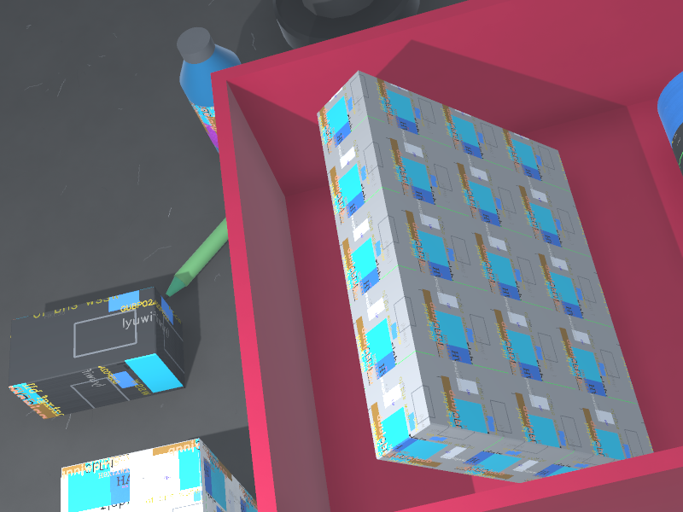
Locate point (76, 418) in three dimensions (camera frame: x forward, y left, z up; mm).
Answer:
(980, 226, -138)

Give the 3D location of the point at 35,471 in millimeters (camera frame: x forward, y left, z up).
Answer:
(962, 256, -180)

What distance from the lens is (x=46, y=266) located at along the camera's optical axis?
42.23 inches

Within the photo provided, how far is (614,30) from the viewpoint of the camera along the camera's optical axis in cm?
92.2

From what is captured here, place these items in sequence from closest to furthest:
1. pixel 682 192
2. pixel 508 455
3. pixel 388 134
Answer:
pixel 508 455 < pixel 388 134 < pixel 682 192

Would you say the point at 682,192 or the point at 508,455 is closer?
the point at 508,455

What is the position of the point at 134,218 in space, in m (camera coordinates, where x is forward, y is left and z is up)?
(1.077, 0.194, 0.035)

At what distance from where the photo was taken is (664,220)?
0.94 m

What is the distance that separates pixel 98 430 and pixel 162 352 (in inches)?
3.88

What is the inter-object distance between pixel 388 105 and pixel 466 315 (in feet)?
0.58

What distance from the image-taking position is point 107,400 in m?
0.97

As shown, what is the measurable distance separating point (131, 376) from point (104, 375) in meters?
0.02

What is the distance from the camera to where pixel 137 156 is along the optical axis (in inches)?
43.94

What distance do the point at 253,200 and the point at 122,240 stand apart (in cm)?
22.5

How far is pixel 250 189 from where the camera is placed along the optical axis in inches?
35.05

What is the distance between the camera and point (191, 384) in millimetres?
970

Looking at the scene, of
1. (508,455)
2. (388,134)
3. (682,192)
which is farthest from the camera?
(682,192)

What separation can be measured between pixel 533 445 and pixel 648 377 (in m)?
0.18

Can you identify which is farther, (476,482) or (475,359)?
(476,482)

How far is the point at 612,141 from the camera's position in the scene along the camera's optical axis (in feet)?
3.25

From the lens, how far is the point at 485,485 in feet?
2.82

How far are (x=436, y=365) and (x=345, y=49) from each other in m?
0.30
